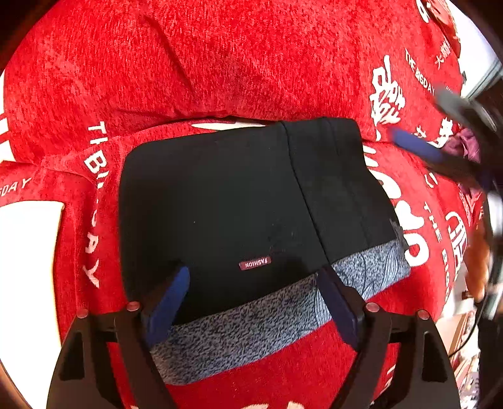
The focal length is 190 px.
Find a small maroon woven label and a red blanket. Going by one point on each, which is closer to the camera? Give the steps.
Small maroon woven label: at (266, 260), depth ≈ 12.5 cm
Red blanket: at (241, 68), depth ≈ 19.0 cm
Compare the depths: 12.5 < 19.0
Closer to the camera: small maroon woven label
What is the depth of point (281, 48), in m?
0.187
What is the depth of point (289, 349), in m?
0.146
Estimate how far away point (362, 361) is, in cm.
4.2
